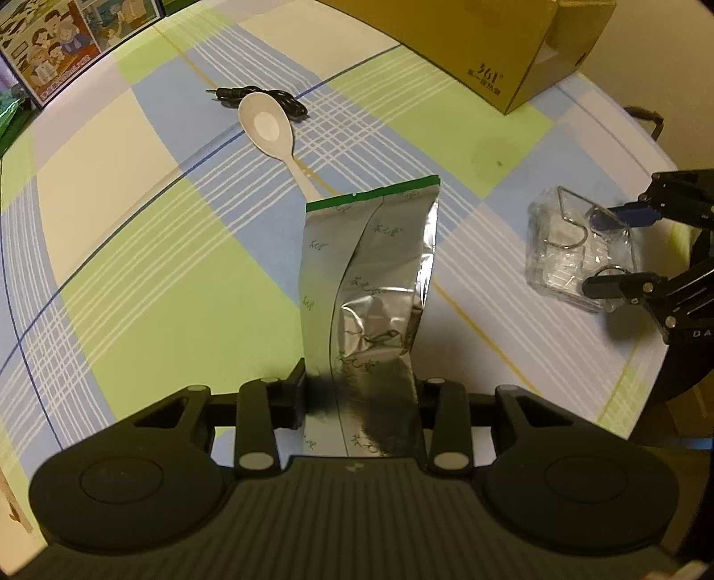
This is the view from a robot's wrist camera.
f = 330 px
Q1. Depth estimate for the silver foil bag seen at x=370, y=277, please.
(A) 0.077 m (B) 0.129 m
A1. (B)

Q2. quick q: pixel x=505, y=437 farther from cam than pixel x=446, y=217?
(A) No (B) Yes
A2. (A)

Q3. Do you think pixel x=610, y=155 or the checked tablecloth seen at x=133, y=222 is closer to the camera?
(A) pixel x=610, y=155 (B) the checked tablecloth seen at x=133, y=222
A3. (B)

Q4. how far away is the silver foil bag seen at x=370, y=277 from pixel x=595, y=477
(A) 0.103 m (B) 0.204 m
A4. (A)

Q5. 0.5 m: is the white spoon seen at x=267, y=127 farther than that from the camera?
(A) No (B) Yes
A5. (A)

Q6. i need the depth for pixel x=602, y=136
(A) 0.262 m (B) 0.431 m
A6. (A)

